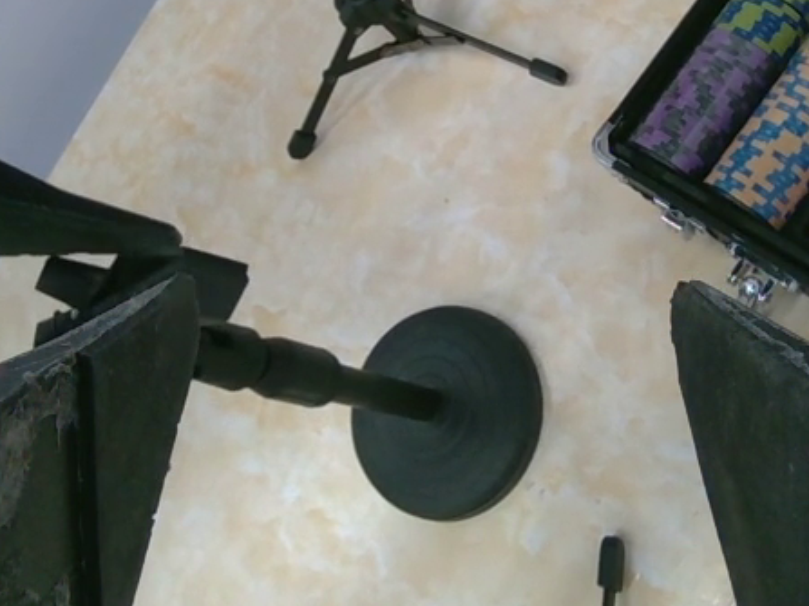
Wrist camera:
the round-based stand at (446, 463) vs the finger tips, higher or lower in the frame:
lower
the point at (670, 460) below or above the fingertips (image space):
below
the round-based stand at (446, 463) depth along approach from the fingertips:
6.8 centimeters
